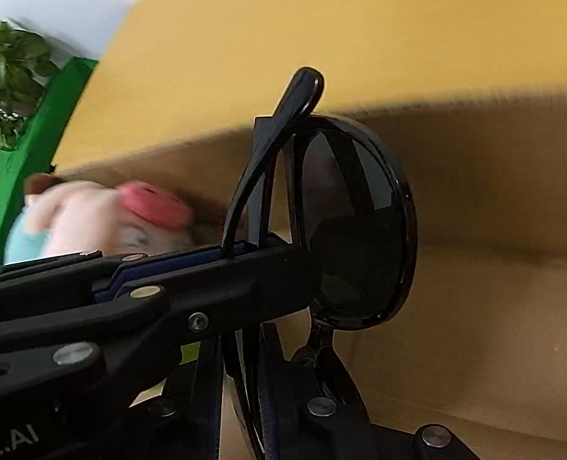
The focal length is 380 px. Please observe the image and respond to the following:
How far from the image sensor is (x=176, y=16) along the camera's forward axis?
1.324ft

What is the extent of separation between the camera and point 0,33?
62.9 cm

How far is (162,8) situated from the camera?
0.46 m

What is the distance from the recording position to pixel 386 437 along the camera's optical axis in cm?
7.4

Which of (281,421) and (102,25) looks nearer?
(281,421)

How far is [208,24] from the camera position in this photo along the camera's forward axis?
336 millimetres

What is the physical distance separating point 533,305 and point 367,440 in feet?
0.28

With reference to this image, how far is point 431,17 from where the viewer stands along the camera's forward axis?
0.584 ft

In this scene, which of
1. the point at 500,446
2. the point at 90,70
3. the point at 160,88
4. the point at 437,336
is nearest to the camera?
the point at 500,446

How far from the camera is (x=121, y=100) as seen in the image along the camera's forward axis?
1.333 ft

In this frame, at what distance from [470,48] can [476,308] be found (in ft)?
0.42

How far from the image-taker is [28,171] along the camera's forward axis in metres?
0.78

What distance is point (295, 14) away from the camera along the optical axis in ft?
0.83

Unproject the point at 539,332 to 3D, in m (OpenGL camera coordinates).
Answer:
(0.090, -0.034, -0.103)

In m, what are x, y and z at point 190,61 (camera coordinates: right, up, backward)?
(-0.086, 0.164, -0.328)

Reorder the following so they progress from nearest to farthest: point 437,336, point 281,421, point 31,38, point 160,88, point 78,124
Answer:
point 281,421
point 437,336
point 160,88
point 78,124
point 31,38

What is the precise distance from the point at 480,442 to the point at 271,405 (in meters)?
0.08

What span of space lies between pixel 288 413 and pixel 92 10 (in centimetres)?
94.3

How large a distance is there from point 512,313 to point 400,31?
16.3 centimetres

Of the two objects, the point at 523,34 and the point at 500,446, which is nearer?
the point at 500,446

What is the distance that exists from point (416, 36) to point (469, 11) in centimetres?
3.7

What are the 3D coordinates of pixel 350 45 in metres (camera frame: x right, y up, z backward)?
(0.044, 0.113, -0.208)

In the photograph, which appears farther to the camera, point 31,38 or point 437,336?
point 31,38
